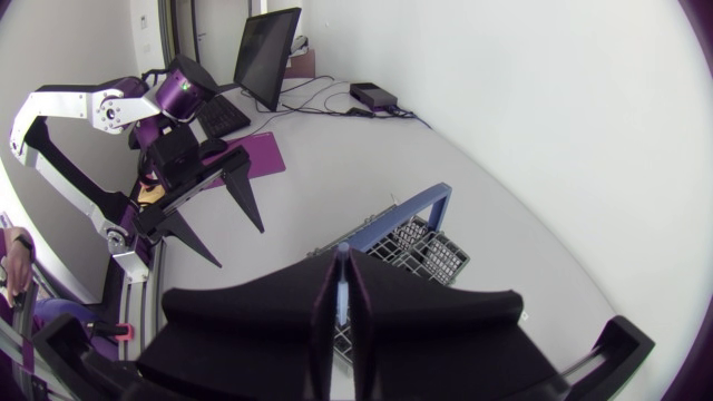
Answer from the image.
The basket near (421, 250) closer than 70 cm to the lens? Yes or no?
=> Yes
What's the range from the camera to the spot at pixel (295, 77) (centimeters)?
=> 203.6 cm
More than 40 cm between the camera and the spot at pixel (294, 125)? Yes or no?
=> Yes
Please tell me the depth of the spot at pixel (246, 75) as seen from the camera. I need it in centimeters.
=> 103.5 cm
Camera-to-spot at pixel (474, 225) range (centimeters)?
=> 52.5 cm
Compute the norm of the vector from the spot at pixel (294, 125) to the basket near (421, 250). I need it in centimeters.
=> 69.9 cm
